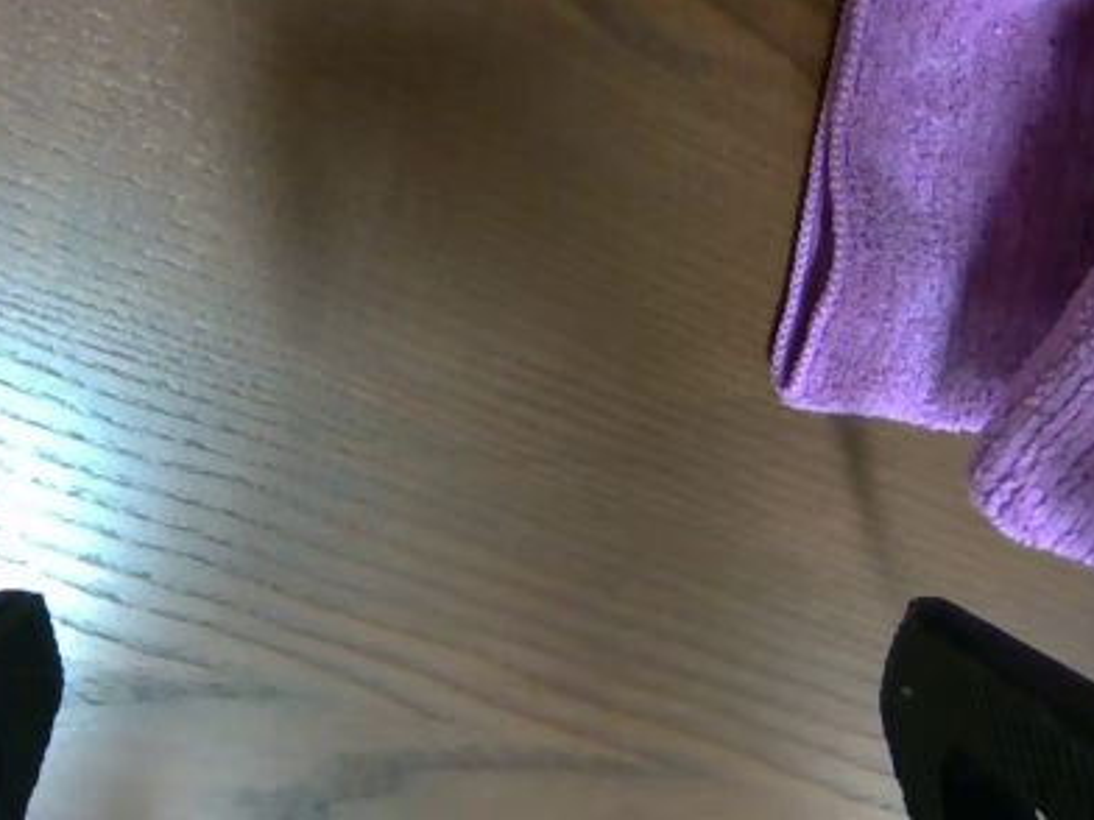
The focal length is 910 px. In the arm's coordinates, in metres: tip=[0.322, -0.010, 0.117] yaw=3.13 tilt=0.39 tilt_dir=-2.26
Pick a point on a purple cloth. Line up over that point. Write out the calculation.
Purple cloth: at (1089, 82)
Going straight down, the gripper lands at: (322, 381)
Error right in the picture ≈ 0.207 m
Error up in the picture ≈ 0.076 m
Picture right, in the arm's axes = (cos(yaw), sin(yaw)) = (cos(3.13), sin(3.13)) = (-1.000, 0.012)
Picture up, in the arm's axes = (-sin(yaw), cos(yaw)) = (-0.012, -1.000)
Move = error right × picture right + error up × picture up = 0.207 × (-1.000, 0.012) + 0.076 × (-0.012, -1.000) = (-0.208, -0.074) m
New position = tip + move = (0.322, -0.010) + (-0.208, -0.074) = (0.114, -0.084) m
Distance to move = √((-0.208)² + (-0.074)²) = 0.221 m
Lined up to begin with (within 0.02 m)? 0.221 ≥ 0.02, so no
